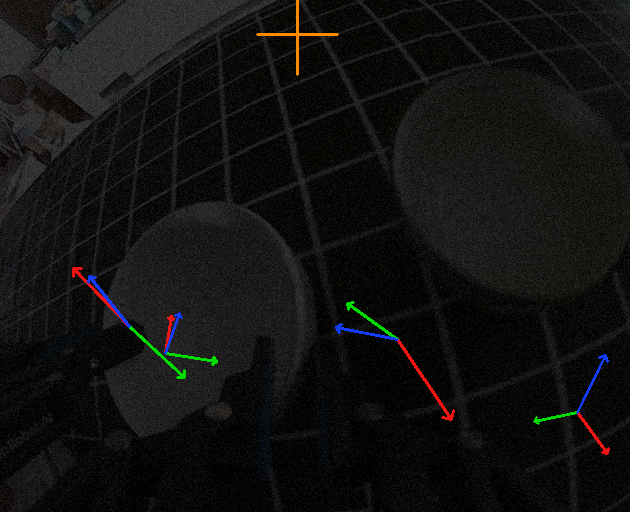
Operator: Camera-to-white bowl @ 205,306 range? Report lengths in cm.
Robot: About 17.1cm.
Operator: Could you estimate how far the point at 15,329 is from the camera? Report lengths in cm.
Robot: About 29.7cm.
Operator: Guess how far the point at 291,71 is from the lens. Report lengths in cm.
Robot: About 24.9cm.
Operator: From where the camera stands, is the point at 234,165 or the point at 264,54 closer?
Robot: The point at 234,165.
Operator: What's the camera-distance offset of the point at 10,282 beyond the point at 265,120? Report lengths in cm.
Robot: About 10.4cm.
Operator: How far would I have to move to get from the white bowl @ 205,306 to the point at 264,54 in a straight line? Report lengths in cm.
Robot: About 24.2cm.
